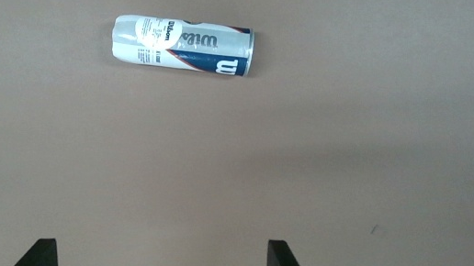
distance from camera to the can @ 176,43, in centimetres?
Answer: 52.7 cm.
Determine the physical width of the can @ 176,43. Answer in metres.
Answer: 0.071 m.
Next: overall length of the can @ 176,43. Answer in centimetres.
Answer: 21.1 cm.
